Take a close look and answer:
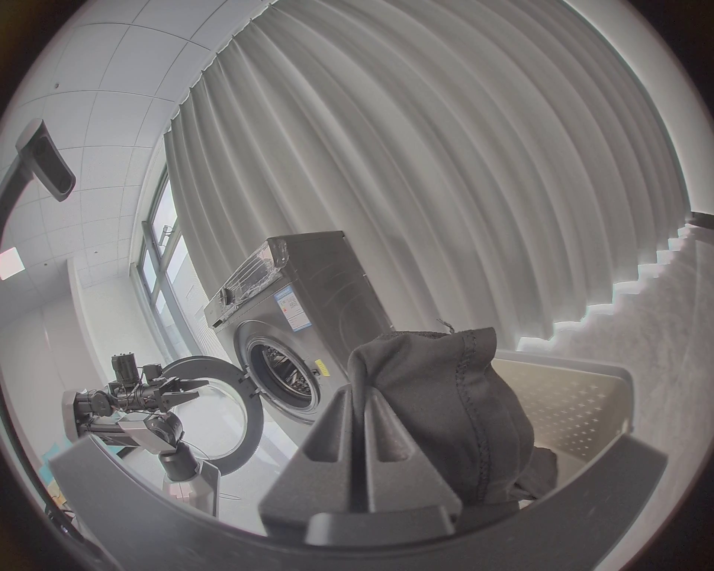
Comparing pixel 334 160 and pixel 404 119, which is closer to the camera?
pixel 404 119

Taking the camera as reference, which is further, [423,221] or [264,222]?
[264,222]

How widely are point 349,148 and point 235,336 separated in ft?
2.839

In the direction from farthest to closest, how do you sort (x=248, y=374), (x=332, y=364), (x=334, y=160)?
(x=334, y=160) > (x=248, y=374) > (x=332, y=364)

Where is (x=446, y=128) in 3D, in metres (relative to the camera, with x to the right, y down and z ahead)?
(0.349, -0.610, 0.583)

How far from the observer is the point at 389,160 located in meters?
0.717

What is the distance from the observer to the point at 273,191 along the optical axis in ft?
3.133

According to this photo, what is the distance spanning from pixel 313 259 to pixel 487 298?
2.250ft

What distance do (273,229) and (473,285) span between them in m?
1.013

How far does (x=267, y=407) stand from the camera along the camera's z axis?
0.713 m

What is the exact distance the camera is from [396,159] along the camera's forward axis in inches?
28.03

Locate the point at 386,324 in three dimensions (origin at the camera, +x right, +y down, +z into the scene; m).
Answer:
(0.121, 0.162, 0.782)

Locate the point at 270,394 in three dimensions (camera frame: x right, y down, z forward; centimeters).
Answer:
(-35.4, 44.8, 68.0)

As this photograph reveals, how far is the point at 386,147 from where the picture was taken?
0.703 meters

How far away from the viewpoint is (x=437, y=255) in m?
0.763

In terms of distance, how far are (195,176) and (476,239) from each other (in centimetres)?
177.4

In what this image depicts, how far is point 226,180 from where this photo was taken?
0.972 m

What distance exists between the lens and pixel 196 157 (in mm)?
995

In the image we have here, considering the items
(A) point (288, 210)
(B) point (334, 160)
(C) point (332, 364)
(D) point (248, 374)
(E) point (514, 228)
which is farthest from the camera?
(A) point (288, 210)

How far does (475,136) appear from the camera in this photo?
1.716ft

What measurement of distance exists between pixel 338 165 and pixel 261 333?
755mm

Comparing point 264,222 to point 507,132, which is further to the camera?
point 264,222

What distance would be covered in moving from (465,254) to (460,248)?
0.031 meters
